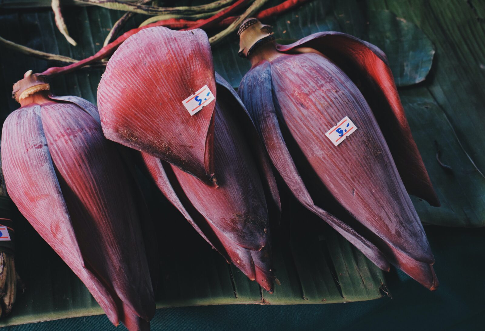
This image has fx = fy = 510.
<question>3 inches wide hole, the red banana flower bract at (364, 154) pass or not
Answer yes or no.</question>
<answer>no</answer>
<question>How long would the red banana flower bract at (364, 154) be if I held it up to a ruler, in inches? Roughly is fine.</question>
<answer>10 inches</answer>
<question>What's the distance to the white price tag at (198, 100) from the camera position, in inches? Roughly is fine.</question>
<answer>13 inches</answer>
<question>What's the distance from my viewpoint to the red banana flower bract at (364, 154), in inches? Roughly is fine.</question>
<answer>15 inches</answer>
